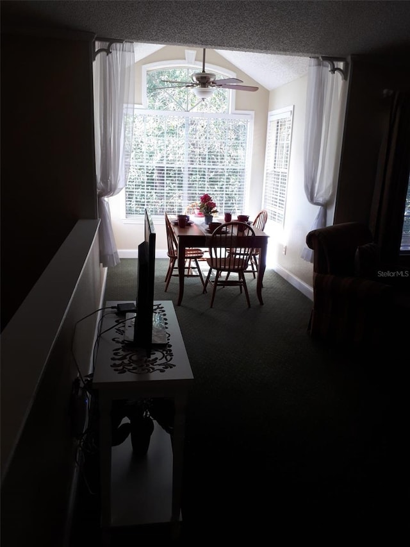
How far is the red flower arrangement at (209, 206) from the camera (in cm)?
495.7
